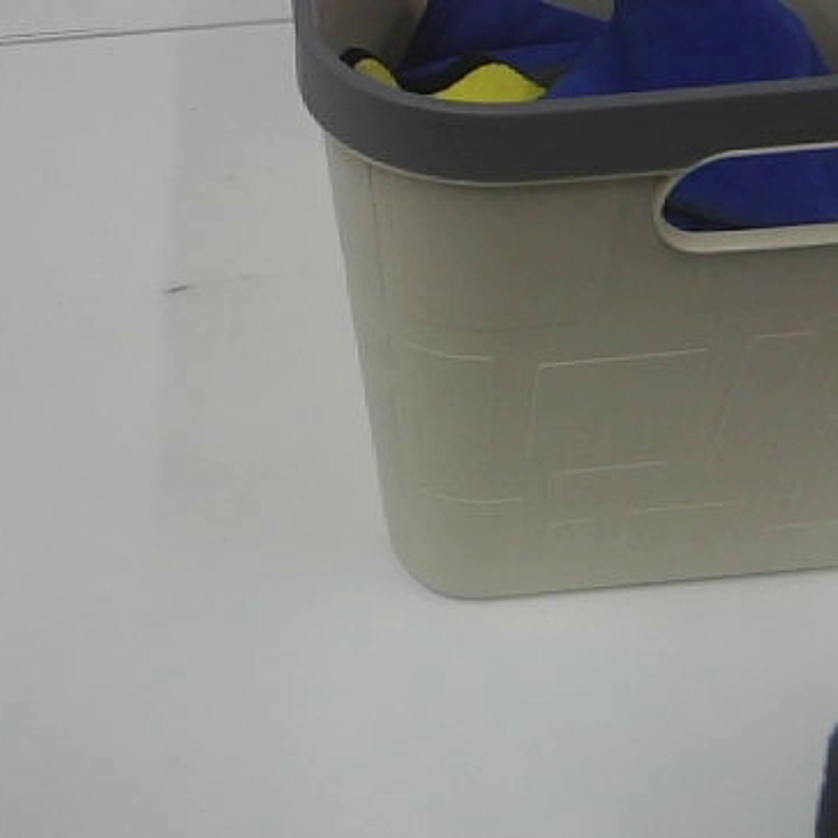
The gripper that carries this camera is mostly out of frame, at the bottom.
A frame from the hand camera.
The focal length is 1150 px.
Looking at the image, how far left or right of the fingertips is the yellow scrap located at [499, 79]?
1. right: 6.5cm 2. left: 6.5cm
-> 1. right: 6.5cm
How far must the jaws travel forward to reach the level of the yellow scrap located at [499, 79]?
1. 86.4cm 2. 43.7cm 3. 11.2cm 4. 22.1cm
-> 2. 43.7cm
